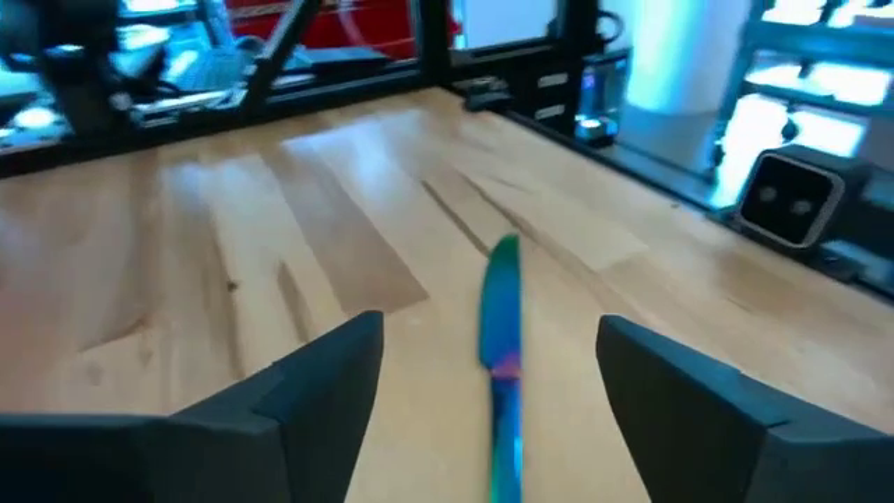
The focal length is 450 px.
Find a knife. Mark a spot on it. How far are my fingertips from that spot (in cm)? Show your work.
Where the fingertips would meet: at (493, 335), depth: about 11.0 cm
Knife: at (499, 348), depth: about 22.0 cm
Forward = object depth - fingertip depth = 22.0 - 11.0 = 11.0 cm
Right of the fingertips: about 1.3 cm
Down from the fingertips: about 2.6 cm
Straight-line distance = sqrt(forward^2 + right^2 + down^2) = sqrt(11.0^2 + 1.3^2 + 2.6^2) = 11.4 cm
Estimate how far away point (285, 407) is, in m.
0.06
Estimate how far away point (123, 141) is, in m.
0.46
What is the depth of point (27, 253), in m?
0.32
